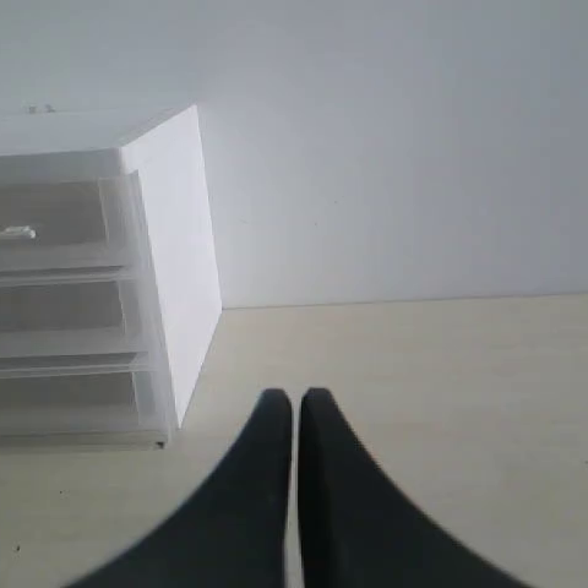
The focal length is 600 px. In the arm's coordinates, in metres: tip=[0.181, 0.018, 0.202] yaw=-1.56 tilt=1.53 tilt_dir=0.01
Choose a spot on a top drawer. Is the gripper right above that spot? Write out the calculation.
Top drawer: pixel (17, 227)
Going straight down, the gripper lands: below the picture
Gap right in the picture ≈ -0.203 m
Gap up in the picture ≈ 0.312 m
Picture right, in the arm's axes = (cos(yaw), sin(yaw)) = (cos(-1.56), sin(-1.56)) = (0.011, -1.000)
Picture up, in the arm's axes = (-sin(yaw), cos(yaw)) = (1.000, 0.011)
Move = gap right × picture right + gap up × picture up = -0.203 × (0.011, -1.000) + 0.312 × (1.000, 0.011) = (0.310, 0.206) m
Goal = tip + move = (0.181, 0.018) + (0.310, 0.206) = (0.491, 0.224) m
Distance to move = √(0.310² + 0.206²) = 0.372 m
Lined up (within 0.02 m)? 0.372 ≥ 0.02, so no
